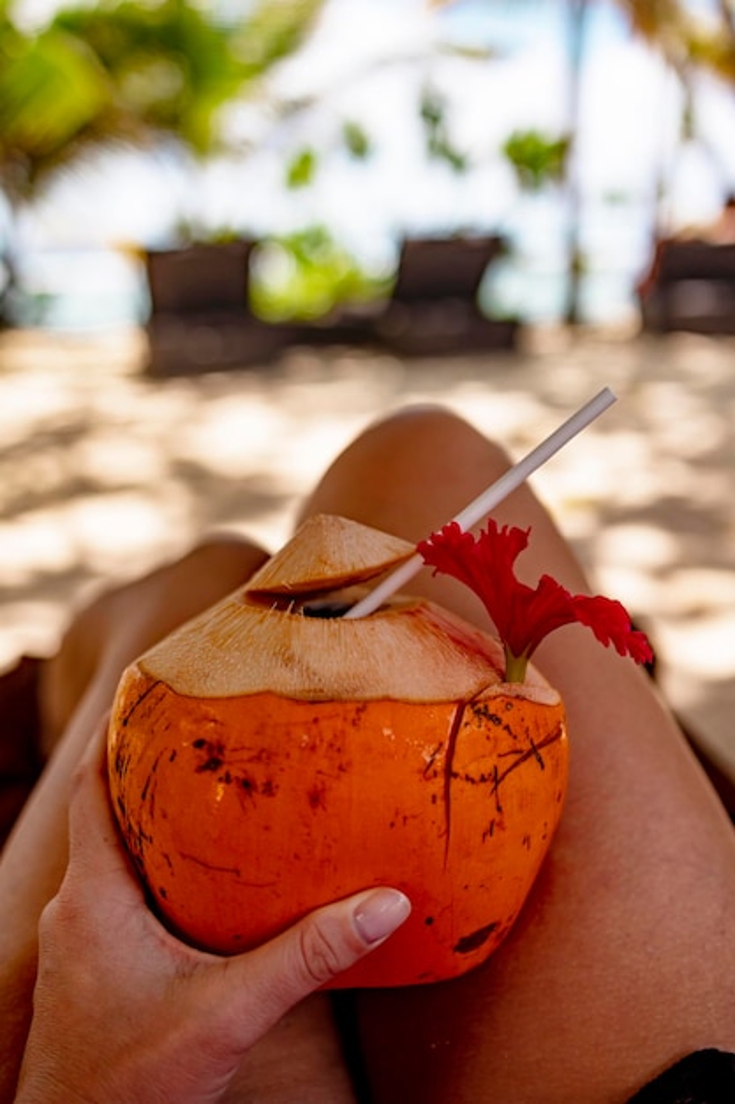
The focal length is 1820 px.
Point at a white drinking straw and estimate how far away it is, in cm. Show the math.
Position in the image: (492, 498)
Endpoints: (351, 618), (612, 395)
Size in pixels = √((612 − 351)² + (618 − 395)²) = 343 px
Actual size ≈ 11.6 cm
Depth = focal length × actual size ÷ size in pixels = 1820 × 11.6 ÷ 343 = 61.6 cm
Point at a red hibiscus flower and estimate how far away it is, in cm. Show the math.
Position in the image: (524, 600)
Endpoints: (425, 540), (649, 662)
Size in pixels = √((649 − 425)² + (662 − 540)²) = 255 px
Actual size ≈ 8.2 cm
Depth = focal length × actual size ÷ size in pixels = 1820 × 8.2 ÷ 255 = 58.5 cm
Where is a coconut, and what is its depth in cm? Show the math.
Position in the image: (335, 764)
Endpoints: (117, 693), (554, 831)
Size in pixels = √((554 − 117)² + (831 − 693)²) = 458 px
Actual size ≈ 14.5 cm
Depth = focal length × actual size ÷ size in pixels = 1820 × 14.5 ÷ 458 = 57.6 cm
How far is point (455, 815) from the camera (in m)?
0.571
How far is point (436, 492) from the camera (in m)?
0.889
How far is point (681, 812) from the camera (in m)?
0.754
